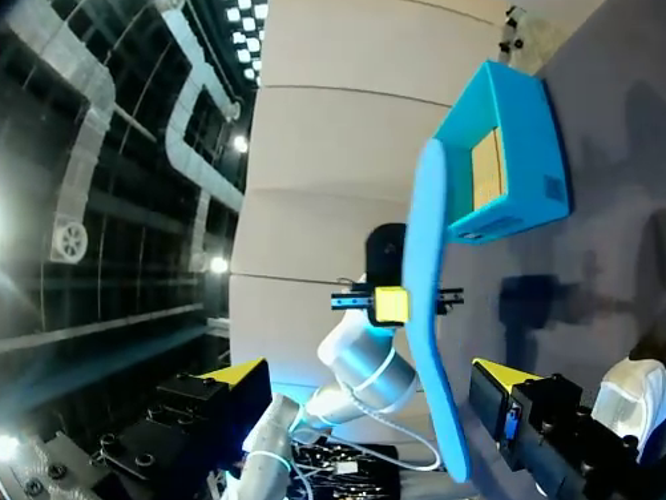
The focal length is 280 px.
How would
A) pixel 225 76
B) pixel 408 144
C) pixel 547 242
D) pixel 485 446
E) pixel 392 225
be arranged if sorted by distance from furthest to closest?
pixel 225 76, pixel 408 144, pixel 485 446, pixel 547 242, pixel 392 225

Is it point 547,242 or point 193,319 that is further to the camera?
point 193,319

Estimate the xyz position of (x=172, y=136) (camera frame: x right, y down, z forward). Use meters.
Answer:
(-2.753, -1.895, 3.866)

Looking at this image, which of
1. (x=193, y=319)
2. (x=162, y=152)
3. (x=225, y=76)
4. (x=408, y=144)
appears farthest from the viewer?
(x=193, y=319)

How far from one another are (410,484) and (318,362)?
42.91 inches

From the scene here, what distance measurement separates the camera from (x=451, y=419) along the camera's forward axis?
14.2cm

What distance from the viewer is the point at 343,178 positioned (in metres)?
1.987

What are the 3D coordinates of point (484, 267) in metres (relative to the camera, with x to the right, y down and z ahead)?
(0.384, 0.044, 0.637)

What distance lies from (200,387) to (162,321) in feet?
17.844

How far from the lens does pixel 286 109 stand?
189.4 cm

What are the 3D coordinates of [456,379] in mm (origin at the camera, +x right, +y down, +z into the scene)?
(355, 383, 701)

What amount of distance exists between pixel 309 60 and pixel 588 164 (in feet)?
6.485

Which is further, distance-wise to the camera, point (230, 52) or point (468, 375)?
point (230, 52)

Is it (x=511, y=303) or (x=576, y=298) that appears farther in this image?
(x=511, y=303)

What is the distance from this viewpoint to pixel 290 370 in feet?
6.361

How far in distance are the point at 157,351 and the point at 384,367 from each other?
525.7cm

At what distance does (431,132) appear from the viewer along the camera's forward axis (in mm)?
1882

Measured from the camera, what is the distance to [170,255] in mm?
4521

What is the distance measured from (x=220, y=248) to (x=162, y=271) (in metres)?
1.449

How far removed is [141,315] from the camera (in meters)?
3.813

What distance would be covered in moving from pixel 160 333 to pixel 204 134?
378.2cm

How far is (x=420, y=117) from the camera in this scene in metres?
1.866

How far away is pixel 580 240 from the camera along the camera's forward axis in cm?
31.1
